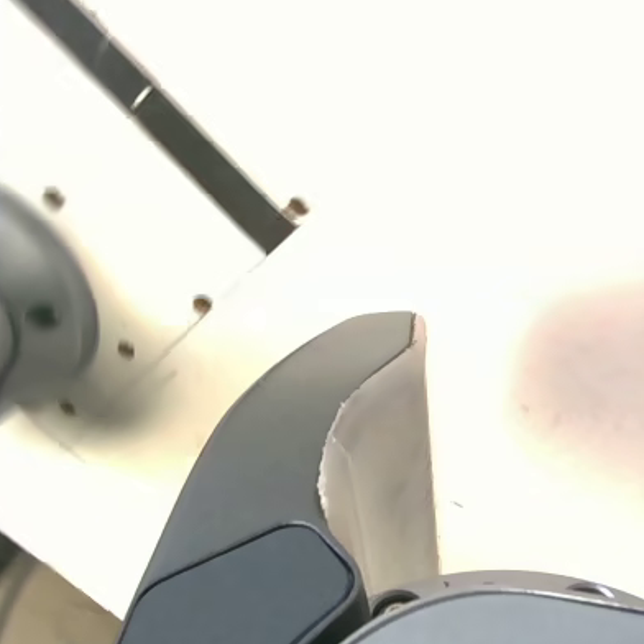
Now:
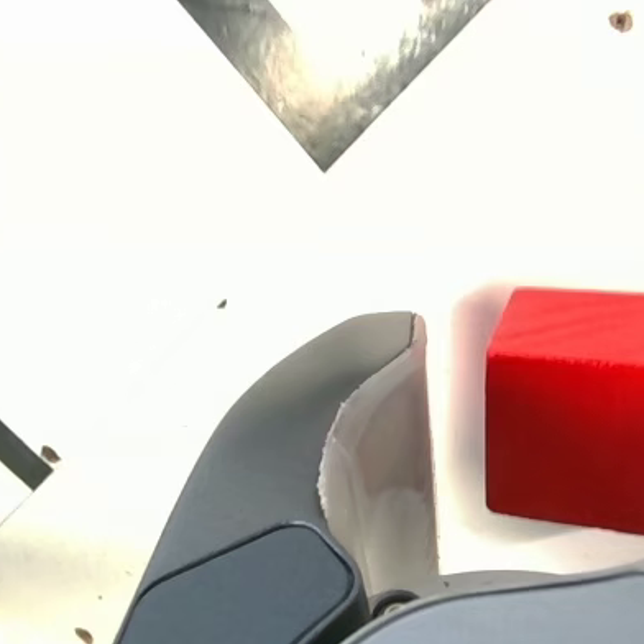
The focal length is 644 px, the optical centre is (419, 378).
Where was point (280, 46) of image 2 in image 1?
out of view
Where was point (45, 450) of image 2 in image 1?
[292, 203]
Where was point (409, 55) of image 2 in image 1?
out of view
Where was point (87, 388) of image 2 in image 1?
[364, 114]
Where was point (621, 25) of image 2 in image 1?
out of view
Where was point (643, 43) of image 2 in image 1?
out of view
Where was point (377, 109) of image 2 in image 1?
out of view
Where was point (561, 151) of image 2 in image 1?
out of view
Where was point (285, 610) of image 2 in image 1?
on the gripper
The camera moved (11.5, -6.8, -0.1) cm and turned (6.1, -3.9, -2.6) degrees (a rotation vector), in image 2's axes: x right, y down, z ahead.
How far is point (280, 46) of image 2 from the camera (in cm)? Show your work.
In image 1: out of view, so can't triangulate
Depth ≈ 15.1 cm
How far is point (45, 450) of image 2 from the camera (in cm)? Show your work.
In image 1: (292, 203)
Lens distortion: small
Corrected for the turn = (292, 203) rotated by (-6.1, 3.9, 2.6) degrees = (346, 272)
Shift in x = 346 - 45 = 301 px
Pixels from centre = 346 - 419 = -73 px
Depth = (focal length * move right - pixels from centre * move ahead) / shift = (644 * 11.5 - (-73) * (-0.1)) / 301 = (7406 - 7.3) / 301 = 7398.7 / 301 = 24.6 cm
